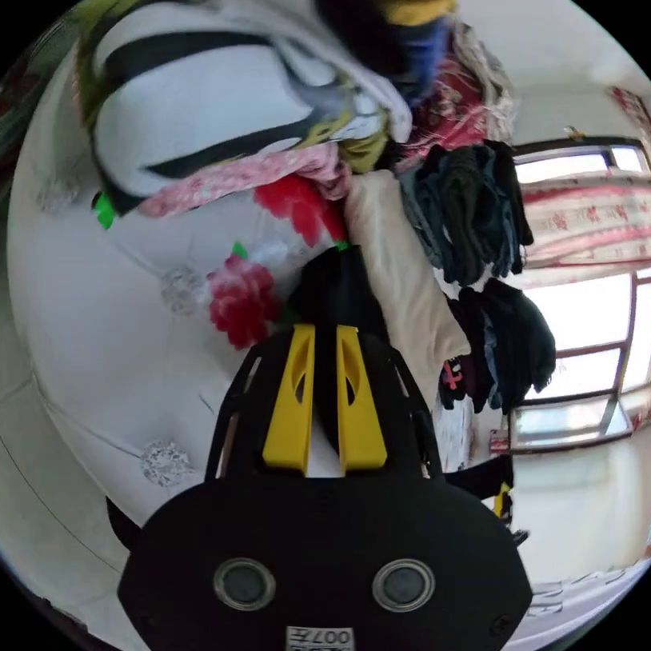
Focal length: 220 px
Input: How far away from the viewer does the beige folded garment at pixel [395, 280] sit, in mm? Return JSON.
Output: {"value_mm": 346}
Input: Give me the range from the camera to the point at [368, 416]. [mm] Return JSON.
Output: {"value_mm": 73}
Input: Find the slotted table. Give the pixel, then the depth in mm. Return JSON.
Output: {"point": null, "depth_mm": null}
